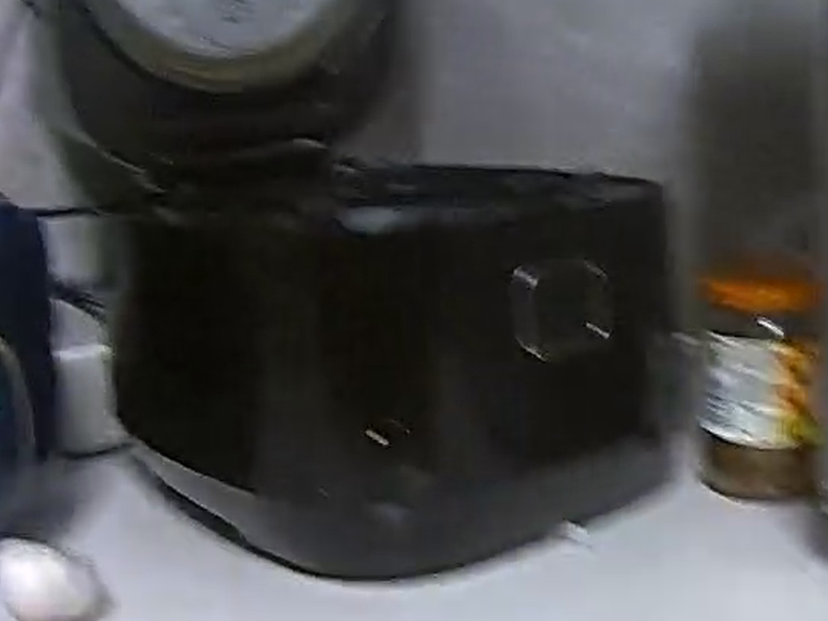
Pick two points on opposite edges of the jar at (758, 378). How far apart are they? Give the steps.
Real size: about 12.0 cm
Edges: (757, 497), (760, 268)
Apparent size = sqrt((760 - 757)^2 + (497 - 268)^2) = 229 px
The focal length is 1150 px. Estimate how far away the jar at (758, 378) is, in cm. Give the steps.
Depth = focal length * real size / apparent size = 1150 * 12.0 / 229 = 60.3 cm
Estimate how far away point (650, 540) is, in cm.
56.0
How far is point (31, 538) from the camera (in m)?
0.59
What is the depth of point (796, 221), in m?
0.68
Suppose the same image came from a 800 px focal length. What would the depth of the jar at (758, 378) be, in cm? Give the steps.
Depth = focal length * real size / apparent size = 800 * 12.0 / 229 = 41.9 cm
